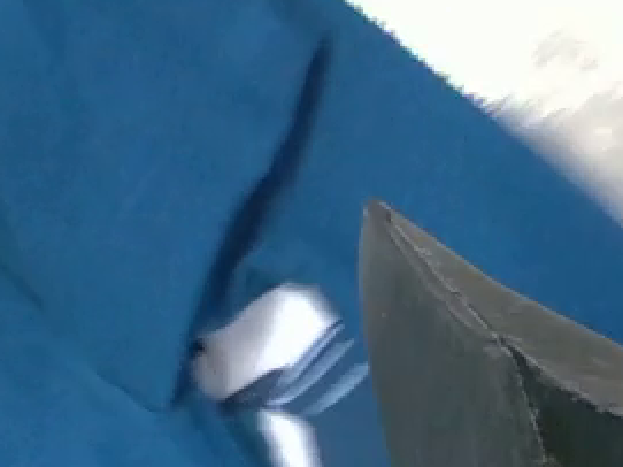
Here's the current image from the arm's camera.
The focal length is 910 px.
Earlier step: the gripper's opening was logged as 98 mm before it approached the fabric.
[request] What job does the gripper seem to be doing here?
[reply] Handling cloth, possibly folding it
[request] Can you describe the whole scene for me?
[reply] Blue fabric fills most of the view, with a dark fold running across it and a blurry white shape with some stripe-like marks near the bottom. A grey, pointed gripper finger reaches in from the lower right. The upper right corner is a bright, whitish area beyond the fabric's edge.
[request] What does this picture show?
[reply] A close-up of blue fabric with a dark crease and a blurry white patch, with a grey gripper finger in the foreground.
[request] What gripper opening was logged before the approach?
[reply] 98 mm
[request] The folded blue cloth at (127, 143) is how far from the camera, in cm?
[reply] About 29.4 centimetres.
